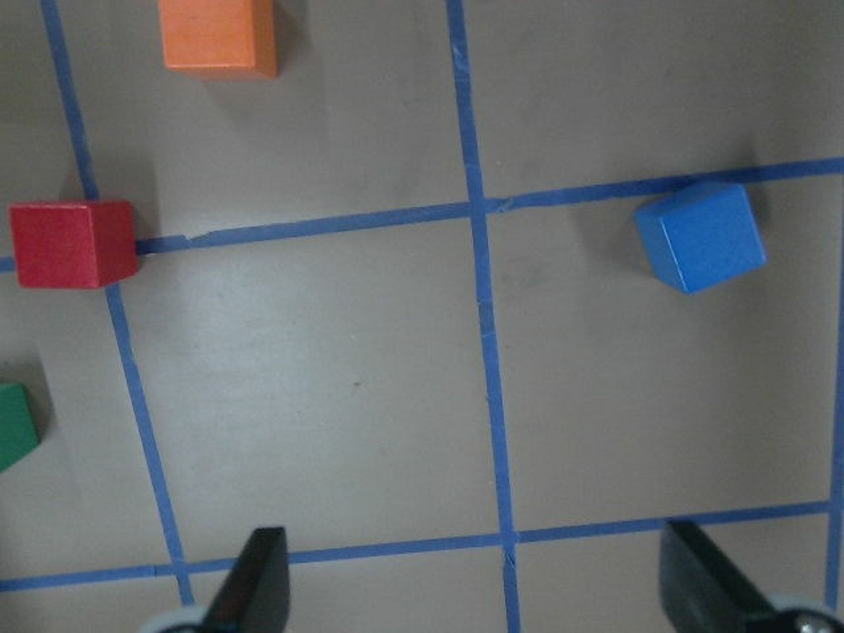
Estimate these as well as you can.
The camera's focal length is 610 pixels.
Operator: Would you say the green cube at column 19, row 438 or the red block at column 71, row 244 is farther from the gripper's fingertips?
Robot: green cube
Operator: With respect to the blue block at column 702, row 240, is the red block at column 71, row 244 on the right or the left as seen in the photo?
Robot: left
Operator: To get to the green cube at column 19, row 438, does the blue block at column 702, row 240 need to travel up or down in the frame?
Robot: down
Operator: Assess: does a 14 inches forward motion of the gripper take the fingertips past the blue block at column 702, row 240?
Robot: yep
